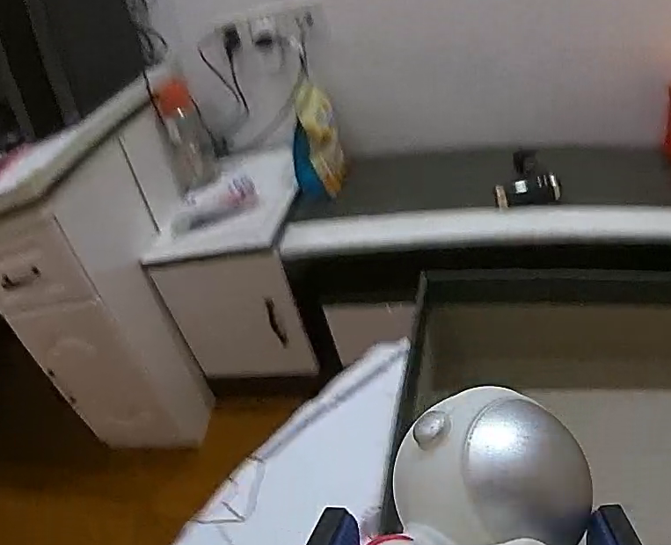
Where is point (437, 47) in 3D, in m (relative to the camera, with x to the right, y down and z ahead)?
(0.188, -0.483, 1.072)

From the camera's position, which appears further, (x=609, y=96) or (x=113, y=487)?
(x=113, y=487)

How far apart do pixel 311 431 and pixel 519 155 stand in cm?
93.9

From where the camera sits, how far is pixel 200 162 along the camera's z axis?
1206 mm

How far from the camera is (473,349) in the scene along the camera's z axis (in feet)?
0.860

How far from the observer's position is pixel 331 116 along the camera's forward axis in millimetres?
1149

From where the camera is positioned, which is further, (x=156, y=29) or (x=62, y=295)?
(x=156, y=29)

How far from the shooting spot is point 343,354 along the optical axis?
1.156 meters

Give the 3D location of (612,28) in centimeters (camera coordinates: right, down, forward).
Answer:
(53.1, -54.3, 95.0)

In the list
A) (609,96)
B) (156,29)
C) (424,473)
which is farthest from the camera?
(156,29)

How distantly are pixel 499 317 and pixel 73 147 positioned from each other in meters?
0.879

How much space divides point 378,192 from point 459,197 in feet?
0.554

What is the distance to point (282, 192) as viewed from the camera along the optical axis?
1.105 metres

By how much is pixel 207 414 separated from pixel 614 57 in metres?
1.229

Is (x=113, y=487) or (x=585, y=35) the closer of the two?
(x=585, y=35)

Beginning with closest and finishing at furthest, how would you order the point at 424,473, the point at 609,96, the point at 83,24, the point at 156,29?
the point at 424,473 < the point at 83,24 < the point at 609,96 < the point at 156,29

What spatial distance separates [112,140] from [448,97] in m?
0.702

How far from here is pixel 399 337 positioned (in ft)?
3.551

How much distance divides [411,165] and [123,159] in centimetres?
60.5

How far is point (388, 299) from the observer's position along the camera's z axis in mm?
1032

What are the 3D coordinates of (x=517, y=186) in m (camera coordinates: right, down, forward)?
(0.323, -0.164, 0.944)

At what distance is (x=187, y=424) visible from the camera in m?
1.181

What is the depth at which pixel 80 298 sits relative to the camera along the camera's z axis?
93.9 cm
